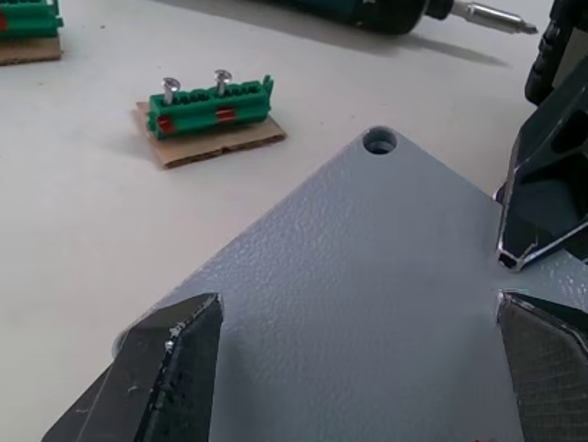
What distance separates pixel 230,87 from the camera?
Answer:
21.7 centimetres
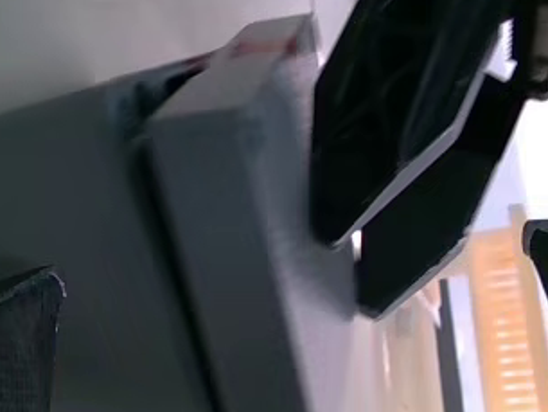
What distance separates pixel 326,249 from the camera?
Answer:
13.4 centimetres
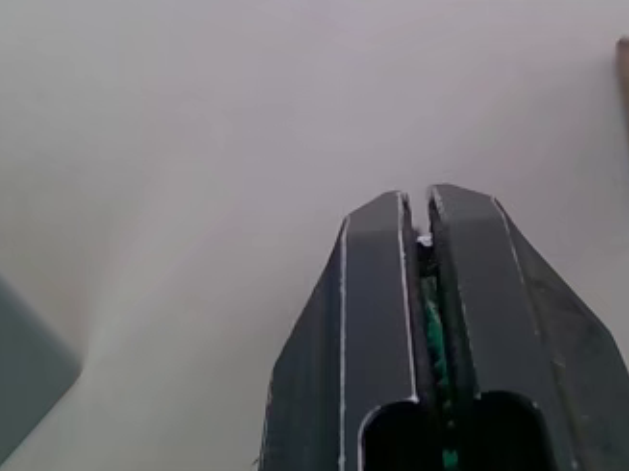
What distance separates pixel 468,416 from the camera?
Answer:
6.5 centimetres
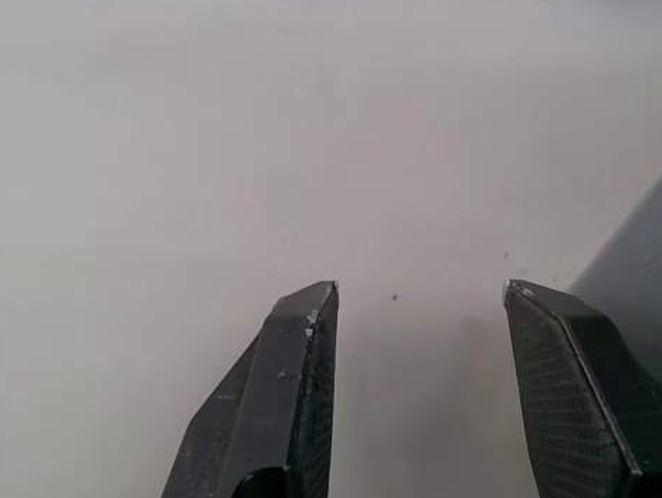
What distance separates pixel 554,3 from the camera?
Answer:
15.1 centimetres
